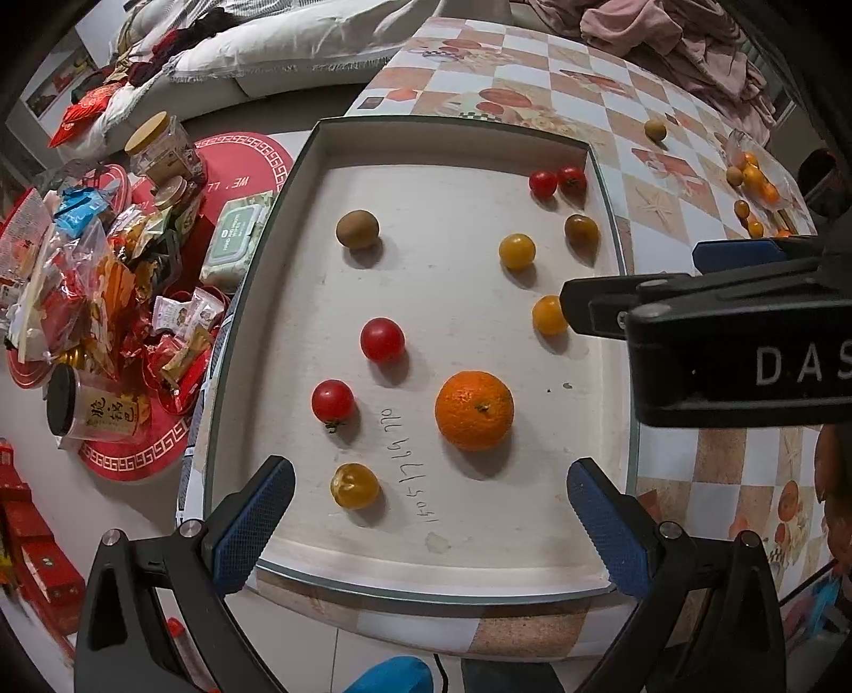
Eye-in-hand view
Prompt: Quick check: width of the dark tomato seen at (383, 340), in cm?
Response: roughly 2.2 cm

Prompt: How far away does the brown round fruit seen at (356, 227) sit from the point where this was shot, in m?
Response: roughly 0.176 m

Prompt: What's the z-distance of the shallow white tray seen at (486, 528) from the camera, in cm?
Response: roughly 15.3 cm

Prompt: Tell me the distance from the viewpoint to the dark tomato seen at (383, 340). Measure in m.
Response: roughly 0.158 m

